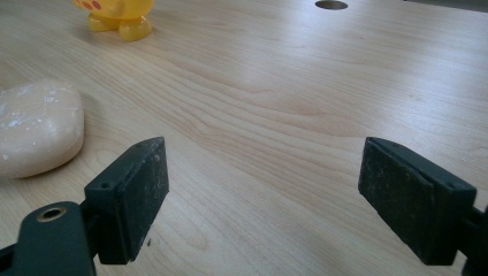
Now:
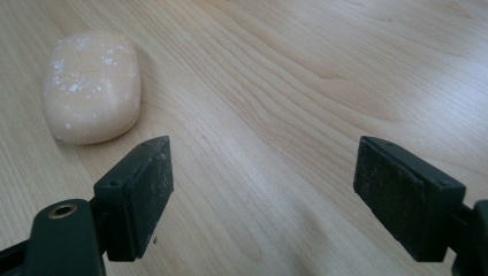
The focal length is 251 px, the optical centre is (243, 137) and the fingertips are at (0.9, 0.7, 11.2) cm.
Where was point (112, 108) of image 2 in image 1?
[52, 135]
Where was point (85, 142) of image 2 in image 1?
[25, 172]
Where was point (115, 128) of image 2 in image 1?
[57, 153]
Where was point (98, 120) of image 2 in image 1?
[37, 147]
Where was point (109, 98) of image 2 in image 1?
[49, 127]
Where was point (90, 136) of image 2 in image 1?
[29, 164]
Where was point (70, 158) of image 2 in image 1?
[8, 193]
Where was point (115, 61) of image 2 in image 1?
[57, 99]
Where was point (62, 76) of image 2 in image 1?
[2, 116]
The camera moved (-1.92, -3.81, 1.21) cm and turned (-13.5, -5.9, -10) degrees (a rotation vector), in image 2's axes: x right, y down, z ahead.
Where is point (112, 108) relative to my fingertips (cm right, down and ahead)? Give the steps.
In image 1: (52, 135)
Lens distortion: small
Corrected for the turn = (52, 135) rotated by (13.5, 5.9, 10) degrees = (91, 46)
Disparity in y = 46 − 108 = -62 px
Pixels from centre = 46 − 137 = -91 px
Depth = (focal length × move down − pixels from centre × move ahead) ÷ disparity = (251 × (-3.81) − (-91) × 1.21) ÷ (-62) = (-956.31 − (-110.11)) ÷ (-62) = -846.2 ÷ (-62) = 13.6 cm
Right of the camera = (x − centre x) × depth ÷ focal length = (112 − 243) × 13.6 ÷ 251 = -7.1 cm
Down from the camera = (y − centre y) × depth ÷ focal length = (108 − 137) × 13.6 ÷ 251 = -1.6 cm
From the fingertips = (right, down, depth) − fingertips = (-7.1, -1.6, 13.6) − (0.9, 0.7, 11.2) = (-8.0, -2.3, 2.4) cm
Between the fingers? no
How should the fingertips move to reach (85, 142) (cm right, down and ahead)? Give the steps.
In image 1: (25, 172)
Lens distortion: small
Corrected for the turn = (25, 172) rotated by (13.5, 5.9, 10) degrees = (67, 79)
Disparity in y = 79 − 142 = -63 px
Pixels from centre = 79 − 137 = -58 px
Depth = (focal length × move down − pixels from centre × move ahead) ÷ disparity = (251 × (-3.81) − (-58) × 1.21) ÷ (-63) = (-956.31 − (-70.18)) ÷ (-63) = -886.13 ÷ (-63) = 14.1 cm
Right of the camera = (x − centre x) × depth ÷ focal length = (85 − 243) × 14.1 ÷ 251 = -8.9 cm
Down from the camera = (y − centre y) × depth ÷ focal length = (142 − 137) × 14.1 ÷ 251 = 0.3 cm
From the fingertips = (right, down, depth) − fingertips = (-8.9, 0.3, 14.1) − (0.9, 0.7, 11.2) = (-9.8, -0.4, 2.9) cm
Between the fingers? no
